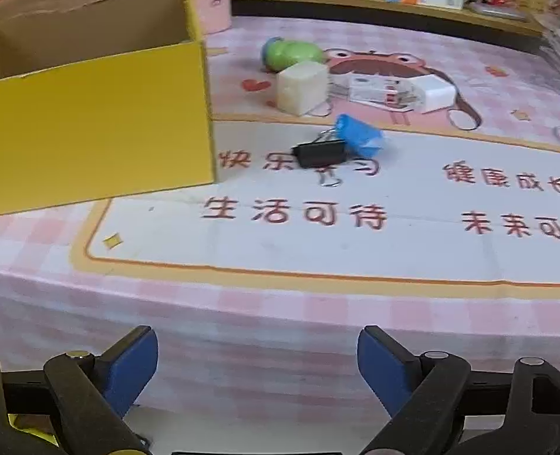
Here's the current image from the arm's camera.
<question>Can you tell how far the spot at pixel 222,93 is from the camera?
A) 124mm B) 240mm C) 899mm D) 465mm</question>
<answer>D</answer>
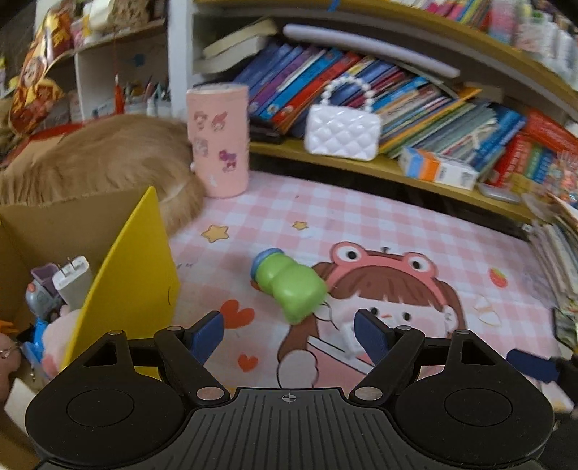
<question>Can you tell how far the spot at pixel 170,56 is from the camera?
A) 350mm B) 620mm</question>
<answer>A</answer>
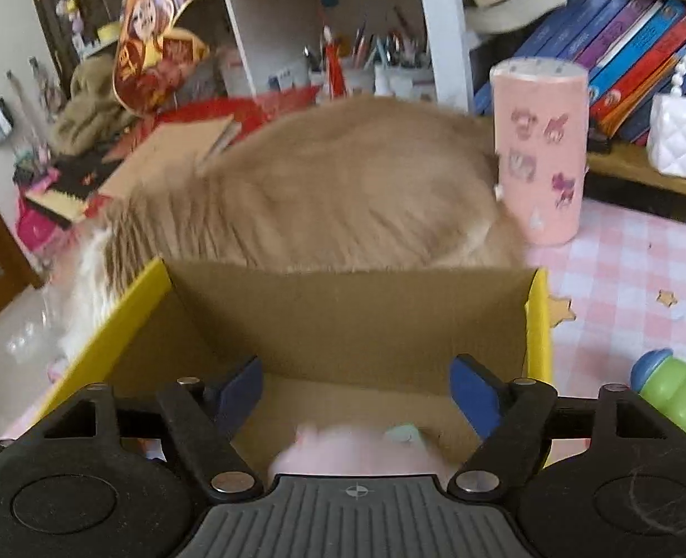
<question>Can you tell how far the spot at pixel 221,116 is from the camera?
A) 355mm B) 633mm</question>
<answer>B</answer>
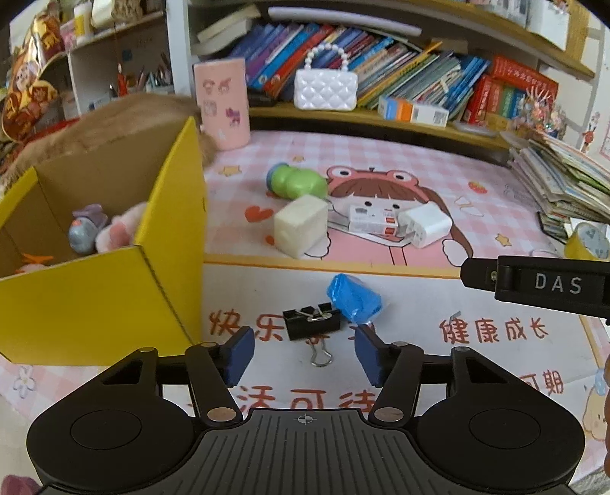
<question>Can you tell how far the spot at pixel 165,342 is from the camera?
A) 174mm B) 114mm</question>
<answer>A</answer>
